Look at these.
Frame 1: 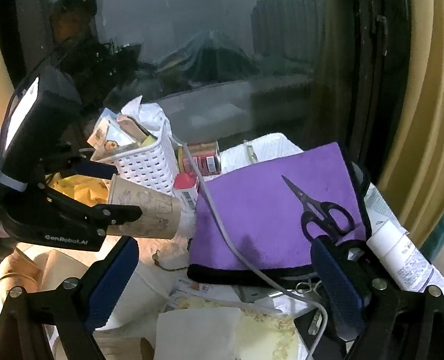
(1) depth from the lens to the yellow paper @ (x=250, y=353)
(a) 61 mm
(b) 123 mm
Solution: (b) 123 mm
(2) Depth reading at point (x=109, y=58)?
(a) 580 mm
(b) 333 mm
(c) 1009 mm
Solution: (b) 333 mm
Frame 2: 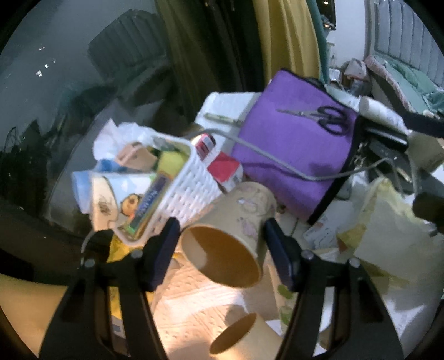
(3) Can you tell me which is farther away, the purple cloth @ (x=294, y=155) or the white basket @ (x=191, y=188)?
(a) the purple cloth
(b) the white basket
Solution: (a) the purple cloth
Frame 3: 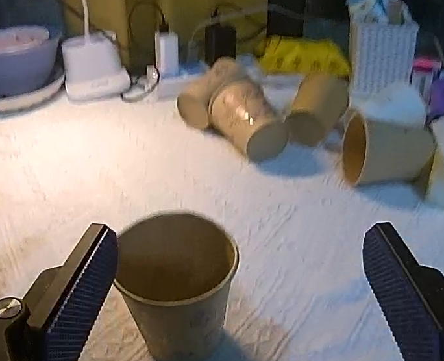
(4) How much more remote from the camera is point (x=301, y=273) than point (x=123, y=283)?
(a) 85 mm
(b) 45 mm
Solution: (a) 85 mm
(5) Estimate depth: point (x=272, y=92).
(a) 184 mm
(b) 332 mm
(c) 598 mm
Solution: (c) 598 mm
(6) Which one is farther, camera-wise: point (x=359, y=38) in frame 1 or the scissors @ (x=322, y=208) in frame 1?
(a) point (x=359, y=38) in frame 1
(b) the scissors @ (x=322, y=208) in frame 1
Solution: (a) point (x=359, y=38) in frame 1
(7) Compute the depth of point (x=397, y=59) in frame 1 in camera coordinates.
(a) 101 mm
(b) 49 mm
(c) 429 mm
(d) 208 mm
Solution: (c) 429 mm
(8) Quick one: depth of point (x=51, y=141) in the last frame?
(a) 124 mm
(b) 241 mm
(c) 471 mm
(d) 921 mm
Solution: (c) 471 mm
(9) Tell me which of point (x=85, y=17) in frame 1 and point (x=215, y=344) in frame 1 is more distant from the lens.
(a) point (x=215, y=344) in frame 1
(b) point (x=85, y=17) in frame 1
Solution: (b) point (x=85, y=17) in frame 1
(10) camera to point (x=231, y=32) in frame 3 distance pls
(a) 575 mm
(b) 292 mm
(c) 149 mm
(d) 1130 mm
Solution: (a) 575 mm
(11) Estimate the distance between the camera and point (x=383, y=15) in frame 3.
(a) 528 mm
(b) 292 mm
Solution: (a) 528 mm
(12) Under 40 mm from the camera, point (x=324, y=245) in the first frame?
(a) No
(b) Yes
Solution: (a) No
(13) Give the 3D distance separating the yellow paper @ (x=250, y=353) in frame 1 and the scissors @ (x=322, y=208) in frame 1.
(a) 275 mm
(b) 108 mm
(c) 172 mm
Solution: (c) 172 mm
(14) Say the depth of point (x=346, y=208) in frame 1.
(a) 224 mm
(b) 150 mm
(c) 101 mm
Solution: (a) 224 mm
